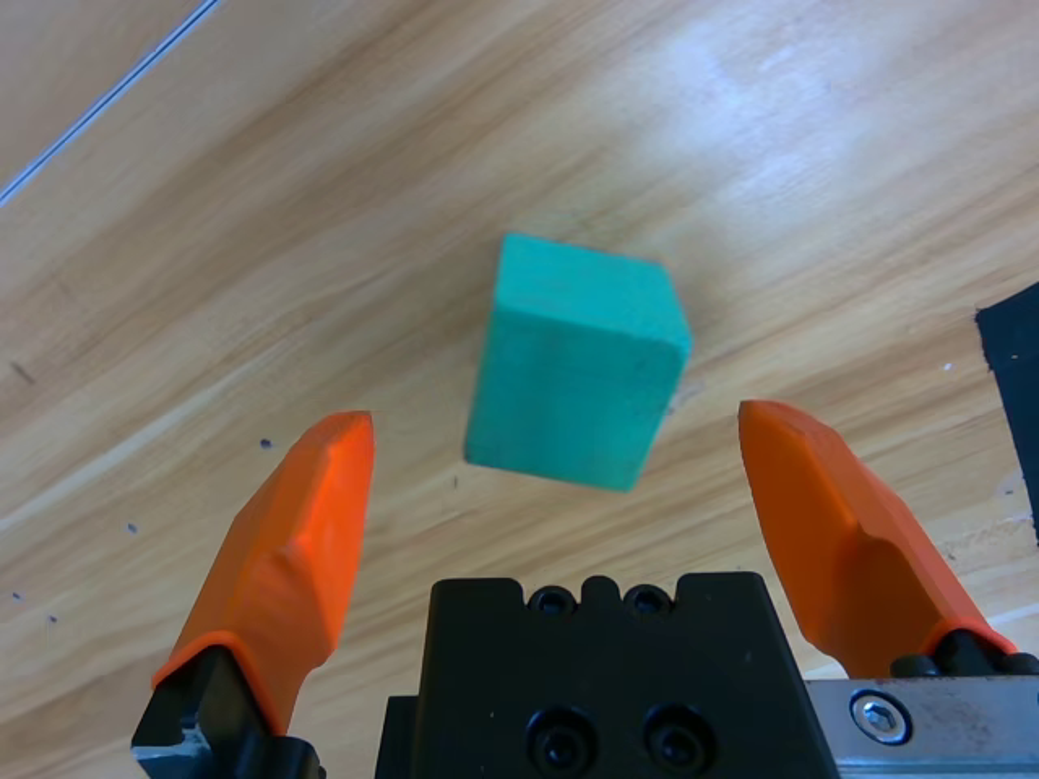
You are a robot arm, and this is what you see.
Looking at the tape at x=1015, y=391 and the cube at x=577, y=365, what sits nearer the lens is the cube.
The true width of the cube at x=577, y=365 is 4 cm.
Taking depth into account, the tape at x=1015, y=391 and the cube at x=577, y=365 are 13 cm apart.
